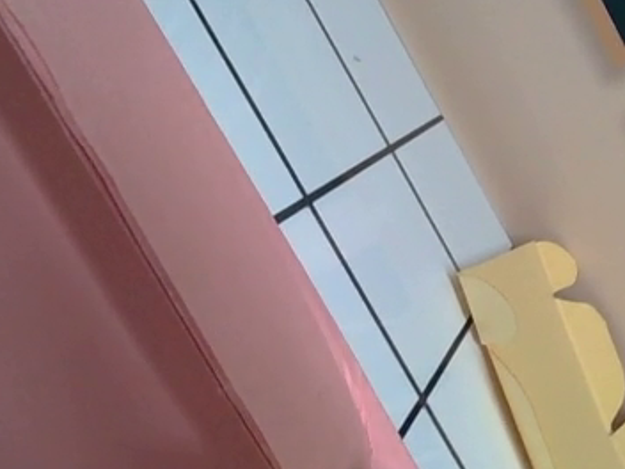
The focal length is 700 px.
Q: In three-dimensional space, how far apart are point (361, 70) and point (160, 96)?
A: 31.4 cm
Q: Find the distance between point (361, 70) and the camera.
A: 39.2 cm
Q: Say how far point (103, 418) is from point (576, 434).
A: 36.3 cm
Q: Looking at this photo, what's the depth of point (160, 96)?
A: 9.0 cm
